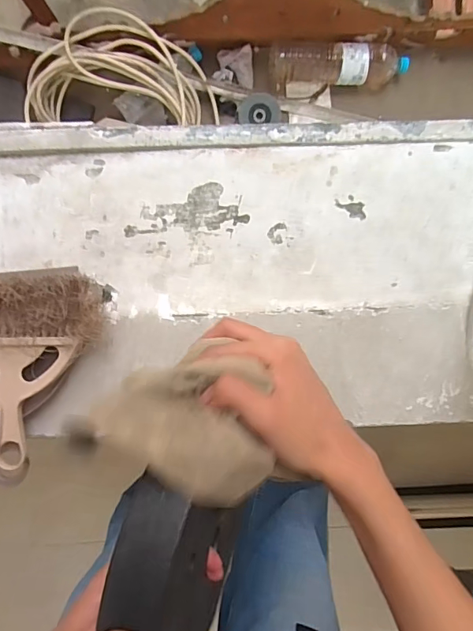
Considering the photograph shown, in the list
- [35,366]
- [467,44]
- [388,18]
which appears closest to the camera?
[35,366]

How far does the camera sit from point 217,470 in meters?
0.239

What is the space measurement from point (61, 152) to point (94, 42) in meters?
0.741

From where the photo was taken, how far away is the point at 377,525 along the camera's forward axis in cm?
26.3

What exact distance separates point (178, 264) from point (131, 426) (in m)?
0.233

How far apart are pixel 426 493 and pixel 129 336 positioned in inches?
38.00

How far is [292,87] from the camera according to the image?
1.051 m

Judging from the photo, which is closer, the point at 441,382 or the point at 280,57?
the point at 441,382

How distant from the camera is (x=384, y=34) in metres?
1.019

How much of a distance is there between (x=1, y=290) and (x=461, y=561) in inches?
48.85

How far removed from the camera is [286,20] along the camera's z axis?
3.069ft

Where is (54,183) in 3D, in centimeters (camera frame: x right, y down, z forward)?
(-17.4, -12.5, 43.5)

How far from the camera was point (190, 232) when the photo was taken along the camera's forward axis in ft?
1.433

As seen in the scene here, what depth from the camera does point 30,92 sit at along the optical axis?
3.371 ft

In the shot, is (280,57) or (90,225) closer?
(90,225)

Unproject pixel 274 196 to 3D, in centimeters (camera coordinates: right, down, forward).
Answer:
(3.7, -11.4, 43.5)

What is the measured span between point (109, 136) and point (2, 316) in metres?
0.191

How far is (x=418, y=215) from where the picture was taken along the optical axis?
43.4 centimetres

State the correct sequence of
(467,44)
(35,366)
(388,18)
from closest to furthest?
1. (35,366)
2. (388,18)
3. (467,44)

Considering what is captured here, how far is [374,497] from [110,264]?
306 mm

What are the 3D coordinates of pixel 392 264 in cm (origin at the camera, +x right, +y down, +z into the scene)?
(15.0, -4.9, 43.6)

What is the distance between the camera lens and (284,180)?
434 millimetres

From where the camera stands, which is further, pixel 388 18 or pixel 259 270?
pixel 388 18
